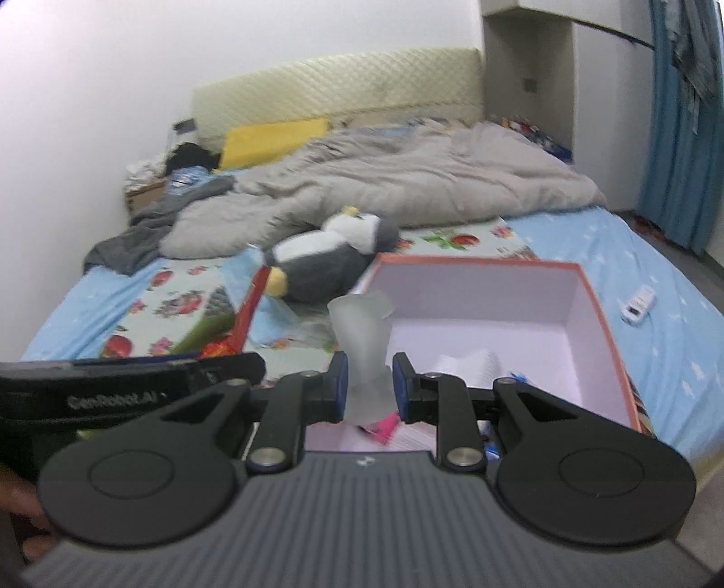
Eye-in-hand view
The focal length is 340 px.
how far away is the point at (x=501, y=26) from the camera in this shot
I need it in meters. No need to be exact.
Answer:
1.51 metres.
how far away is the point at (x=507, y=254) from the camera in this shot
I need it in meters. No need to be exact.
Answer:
0.67 metres.
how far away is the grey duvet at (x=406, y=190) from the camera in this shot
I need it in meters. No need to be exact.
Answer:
0.79 metres.
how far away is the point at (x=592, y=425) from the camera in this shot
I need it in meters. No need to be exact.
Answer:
0.06 metres.
